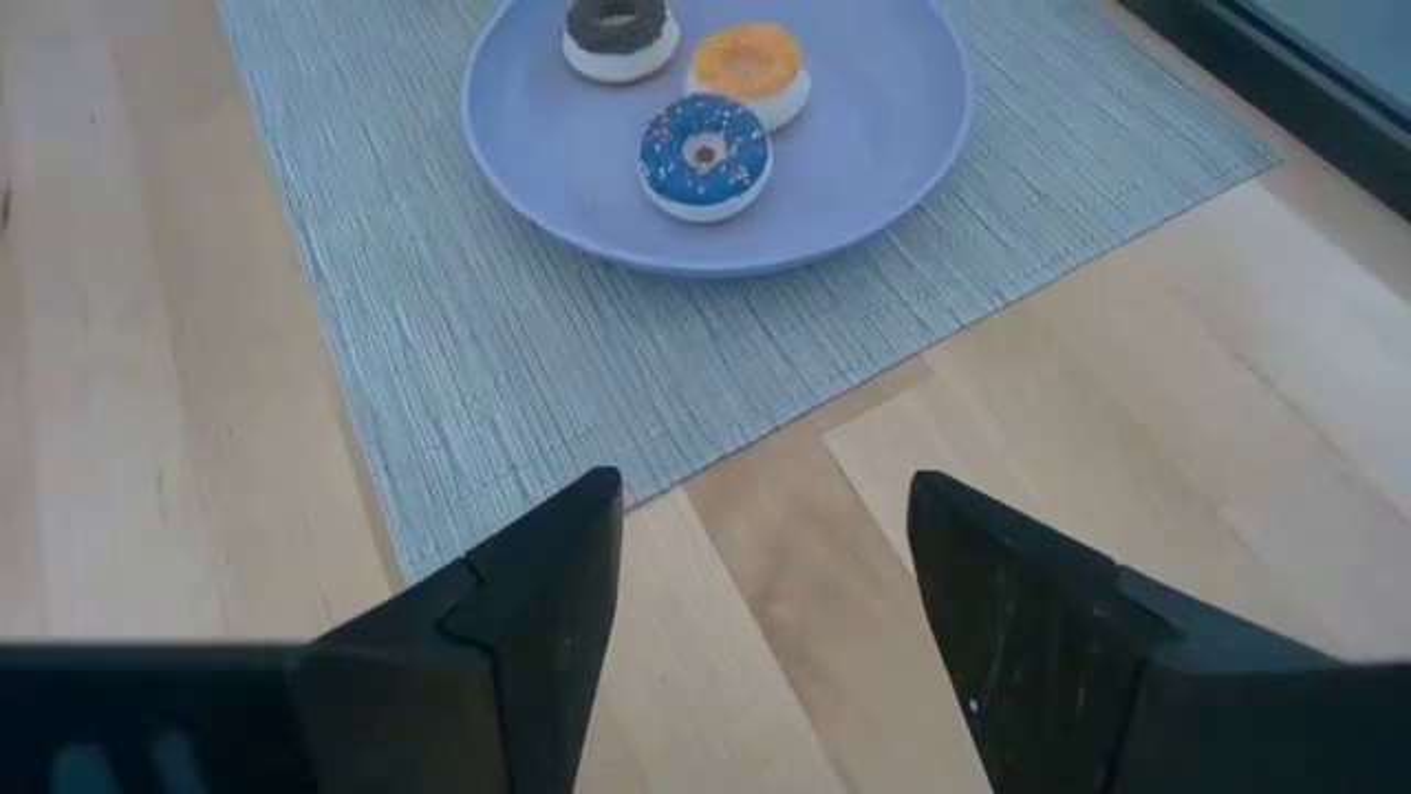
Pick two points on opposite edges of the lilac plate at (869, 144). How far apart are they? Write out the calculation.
Physical size ≈ 18.2 cm
Opposite edges: (468, 138), (964, 138)
Size in the image = 964 - 468 = 496 px
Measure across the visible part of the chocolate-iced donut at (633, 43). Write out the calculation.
Physical size ≈ 4.8 cm
Opposite edges: (563, 41), (677, 41)
Size in the image = 677 - 563 = 114 px
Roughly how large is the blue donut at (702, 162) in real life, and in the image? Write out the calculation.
Physical size ≈ 4.7 cm
Opposite edges: (640, 153), (770, 153)
Size in the image = 770 - 640 = 130 px
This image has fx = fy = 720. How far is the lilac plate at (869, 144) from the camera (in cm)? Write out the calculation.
Distance from the camera = focal length * physical size / size in the image = 720 * 18.2 / 496 = 26.4 cm
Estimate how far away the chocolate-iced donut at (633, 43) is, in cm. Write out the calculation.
Distance from the camera = focal length * physical size / size in the image = 720 * 4.8 / 114 = 30.3 cm
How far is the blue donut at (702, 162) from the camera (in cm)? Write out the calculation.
Distance from the camera = focal length * physical size / size in the image = 720 * 4.7 / 130 = 26.0 cm
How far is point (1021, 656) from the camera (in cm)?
7.8
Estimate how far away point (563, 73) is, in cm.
30.8
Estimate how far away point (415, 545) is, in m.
0.221
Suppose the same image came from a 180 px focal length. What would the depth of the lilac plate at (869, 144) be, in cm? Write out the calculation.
Distance from the camera = focal length * physical size / size in the image = 180 * 18.2 / 496 = 6.6 cm
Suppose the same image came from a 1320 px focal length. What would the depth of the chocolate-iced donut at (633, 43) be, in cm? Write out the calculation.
Distance from the camera = focal length * physical size / size in the image = 1320 * 4.8 / 114 = 55.6 cm
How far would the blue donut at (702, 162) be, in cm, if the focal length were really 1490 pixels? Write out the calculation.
Distance from the camera = focal length * physical size / size in the image = 1490 * 4.7 / 130 = 53.9 cm
